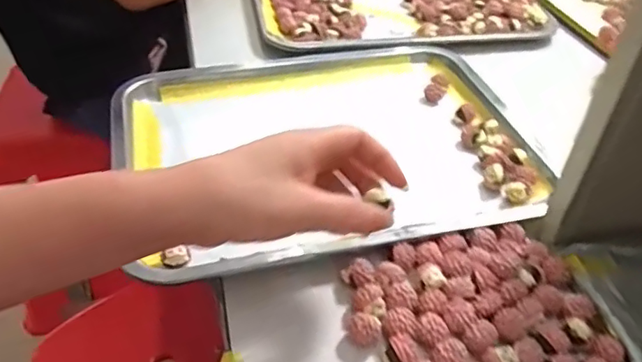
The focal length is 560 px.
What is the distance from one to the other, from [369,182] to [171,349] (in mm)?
430

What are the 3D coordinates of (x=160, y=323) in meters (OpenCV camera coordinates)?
(-0.199, 0.176, 0.692)

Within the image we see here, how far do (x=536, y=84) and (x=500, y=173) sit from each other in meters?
0.23

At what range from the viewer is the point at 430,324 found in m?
0.35

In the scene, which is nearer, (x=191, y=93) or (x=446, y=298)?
(x=446, y=298)

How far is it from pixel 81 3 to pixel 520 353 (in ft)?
3.14

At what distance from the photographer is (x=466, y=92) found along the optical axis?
22.51 inches

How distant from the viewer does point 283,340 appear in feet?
1.15

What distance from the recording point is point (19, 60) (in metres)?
1.08

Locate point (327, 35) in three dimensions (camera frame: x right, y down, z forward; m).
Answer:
(0.007, -0.163, 0.629)

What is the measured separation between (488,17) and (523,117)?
145 mm

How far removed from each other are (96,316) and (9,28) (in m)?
0.61

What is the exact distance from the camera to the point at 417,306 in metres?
0.36

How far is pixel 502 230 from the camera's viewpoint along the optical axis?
41.0 cm

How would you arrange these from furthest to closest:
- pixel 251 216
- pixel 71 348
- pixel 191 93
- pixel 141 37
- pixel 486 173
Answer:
pixel 141 37 > pixel 71 348 > pixel 191 93 > pixel 486 173 > pixel 251 216

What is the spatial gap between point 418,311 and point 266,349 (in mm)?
99

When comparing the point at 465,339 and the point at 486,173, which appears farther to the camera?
the point at 486,173

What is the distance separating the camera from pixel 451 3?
27.49 inches

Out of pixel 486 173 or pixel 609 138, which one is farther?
pixel 486 173

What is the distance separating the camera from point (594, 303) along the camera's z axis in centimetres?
36.6

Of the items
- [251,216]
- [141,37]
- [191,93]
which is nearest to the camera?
[251,216]

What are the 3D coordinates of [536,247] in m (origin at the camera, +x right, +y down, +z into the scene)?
(0.155, 0.048, 0.402)

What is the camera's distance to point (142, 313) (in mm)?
703
